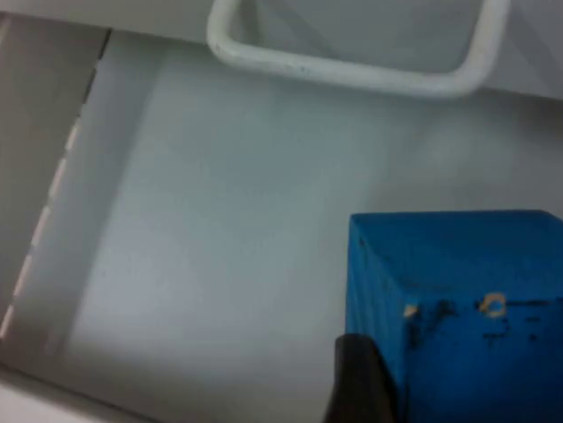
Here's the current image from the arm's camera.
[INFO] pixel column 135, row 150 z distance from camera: 261 mm
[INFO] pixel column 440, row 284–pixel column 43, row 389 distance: 195 mm
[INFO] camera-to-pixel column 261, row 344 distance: 230 mm
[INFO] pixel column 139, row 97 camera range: 265 mm
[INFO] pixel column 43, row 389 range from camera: 231 mm
